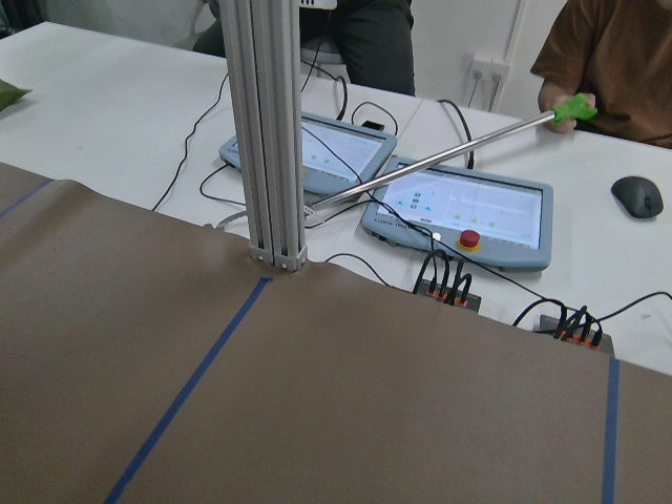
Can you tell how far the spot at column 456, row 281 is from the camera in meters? 0.660 m
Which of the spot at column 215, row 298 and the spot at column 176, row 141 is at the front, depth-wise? The spot at column 215, row 298
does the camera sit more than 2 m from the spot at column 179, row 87 Nope
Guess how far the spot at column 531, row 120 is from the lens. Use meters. 0.951 m
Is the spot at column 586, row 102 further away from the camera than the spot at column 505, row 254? Yep
